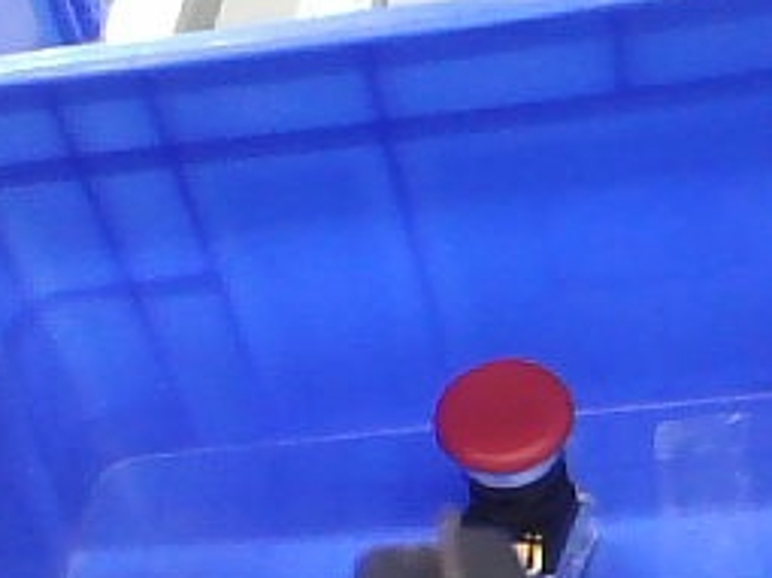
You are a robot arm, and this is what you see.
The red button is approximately 0.037m in width.
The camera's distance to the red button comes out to 0.408m.
